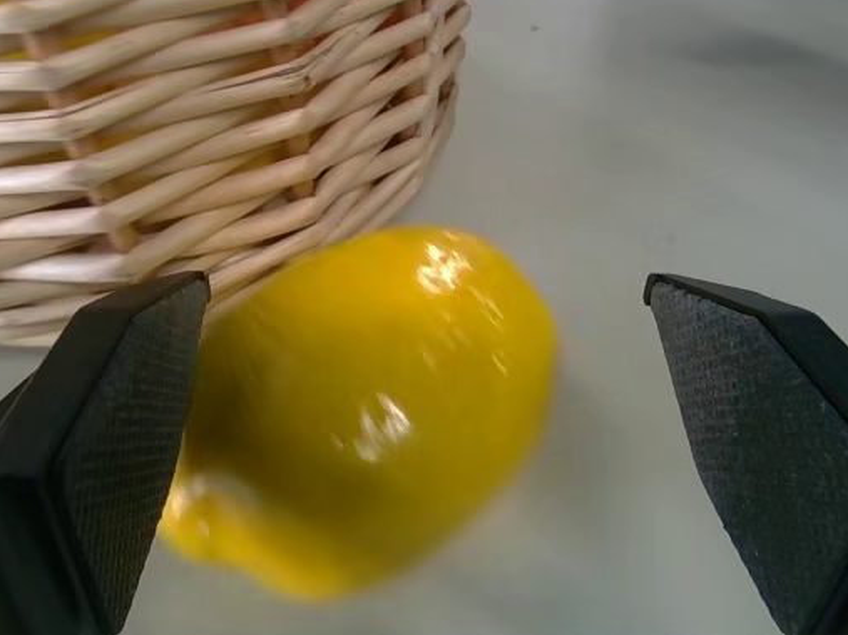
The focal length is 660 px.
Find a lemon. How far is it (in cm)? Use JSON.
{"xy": [372, 395], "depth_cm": 9.5}
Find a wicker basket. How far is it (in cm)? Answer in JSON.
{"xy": [144, 60], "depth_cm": 10.3}
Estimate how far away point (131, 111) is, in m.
0.10
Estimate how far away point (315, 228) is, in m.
0.14
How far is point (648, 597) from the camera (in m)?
0.10
